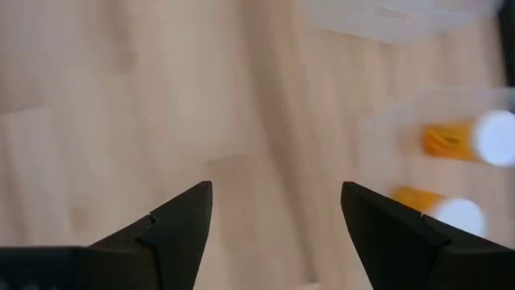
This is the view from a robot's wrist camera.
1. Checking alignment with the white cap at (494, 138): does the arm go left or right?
Right
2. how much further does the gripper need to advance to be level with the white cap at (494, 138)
4.2 in
